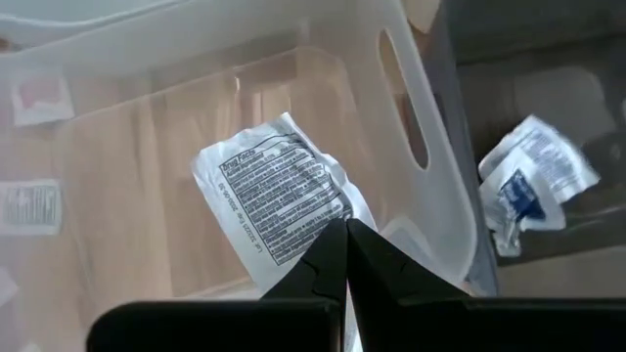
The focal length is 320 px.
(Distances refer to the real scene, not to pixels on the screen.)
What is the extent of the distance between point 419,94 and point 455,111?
7.9 cm

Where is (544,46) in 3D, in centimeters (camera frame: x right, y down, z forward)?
(13.0, -7.6, 18.3)

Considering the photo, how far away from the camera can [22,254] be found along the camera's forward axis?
0.177 meters

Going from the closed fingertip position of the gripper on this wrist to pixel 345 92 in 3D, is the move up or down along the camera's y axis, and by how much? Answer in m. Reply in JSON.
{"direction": "up", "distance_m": 0.067}

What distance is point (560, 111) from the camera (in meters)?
0.184

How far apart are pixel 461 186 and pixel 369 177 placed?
75 mm

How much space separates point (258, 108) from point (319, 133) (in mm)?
38

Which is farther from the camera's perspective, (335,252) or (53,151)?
(53,151)

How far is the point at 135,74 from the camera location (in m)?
0.183

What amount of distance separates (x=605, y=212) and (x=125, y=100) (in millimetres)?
285

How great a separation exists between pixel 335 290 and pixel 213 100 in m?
0.154

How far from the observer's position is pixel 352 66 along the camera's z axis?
18.1cm

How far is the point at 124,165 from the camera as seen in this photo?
0.181 meters

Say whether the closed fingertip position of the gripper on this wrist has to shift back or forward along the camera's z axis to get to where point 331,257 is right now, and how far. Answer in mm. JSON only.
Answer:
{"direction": "back", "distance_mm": 34}

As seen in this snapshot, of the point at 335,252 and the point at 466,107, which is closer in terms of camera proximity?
the point at 335,252

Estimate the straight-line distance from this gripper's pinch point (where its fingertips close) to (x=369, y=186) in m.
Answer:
0.076

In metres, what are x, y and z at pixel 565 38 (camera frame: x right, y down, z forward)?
(0.142, -0.080, 0.182)

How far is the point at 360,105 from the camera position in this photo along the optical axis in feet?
0.598

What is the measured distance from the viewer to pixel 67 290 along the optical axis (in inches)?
6.97

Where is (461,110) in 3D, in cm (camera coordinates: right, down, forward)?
(8.1, -3.8, 18.2)

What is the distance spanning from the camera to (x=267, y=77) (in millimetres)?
185

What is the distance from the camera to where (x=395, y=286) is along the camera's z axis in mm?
63

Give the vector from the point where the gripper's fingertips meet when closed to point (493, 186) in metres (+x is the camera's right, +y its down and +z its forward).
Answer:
(0.081, -0.014, 0.057)

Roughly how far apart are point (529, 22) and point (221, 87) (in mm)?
181
